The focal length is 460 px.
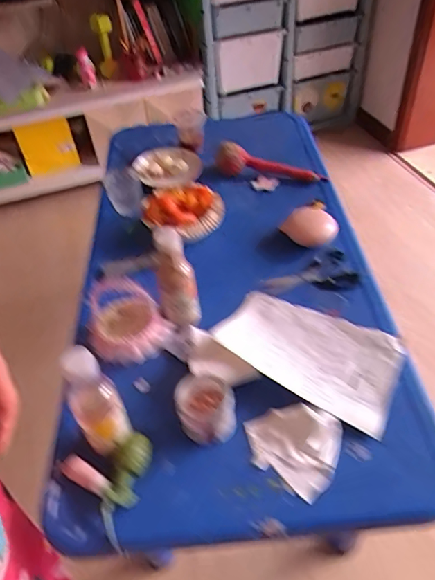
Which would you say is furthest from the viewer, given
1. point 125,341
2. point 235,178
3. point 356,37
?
point 356,37

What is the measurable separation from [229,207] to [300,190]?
0.169m

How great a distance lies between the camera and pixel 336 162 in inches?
80.06

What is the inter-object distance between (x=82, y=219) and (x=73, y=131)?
0.354 metres

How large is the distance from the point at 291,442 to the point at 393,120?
181.4 centimetres

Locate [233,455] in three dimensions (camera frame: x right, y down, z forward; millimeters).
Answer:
(22, 239, 667)

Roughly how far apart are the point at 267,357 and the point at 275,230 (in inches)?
14.08

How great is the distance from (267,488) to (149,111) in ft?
5.423

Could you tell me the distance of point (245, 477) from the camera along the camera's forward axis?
64.6cm

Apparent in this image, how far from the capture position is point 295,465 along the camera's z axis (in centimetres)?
65.1

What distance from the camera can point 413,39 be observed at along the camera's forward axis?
59.97 inches

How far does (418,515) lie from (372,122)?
6.414 ft

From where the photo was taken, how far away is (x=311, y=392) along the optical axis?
70.9 cm

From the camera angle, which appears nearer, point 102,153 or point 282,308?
point 282,308

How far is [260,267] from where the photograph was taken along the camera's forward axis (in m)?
0.968

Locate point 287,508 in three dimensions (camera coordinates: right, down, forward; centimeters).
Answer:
(9.3, 28.8, 61.1)

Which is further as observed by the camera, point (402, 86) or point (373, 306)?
point (402, 86)

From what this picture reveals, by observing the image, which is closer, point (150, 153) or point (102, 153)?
point (150, 153)

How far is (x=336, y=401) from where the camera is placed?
702 mm

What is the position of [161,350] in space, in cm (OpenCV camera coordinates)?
(-9.6, 10.4, 79.9)

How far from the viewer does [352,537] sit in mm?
971

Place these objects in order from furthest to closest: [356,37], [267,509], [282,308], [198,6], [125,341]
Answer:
[356,37] > [198,6] > [282,308] > [125,341] > [267,509]

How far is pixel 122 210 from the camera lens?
1071 mm
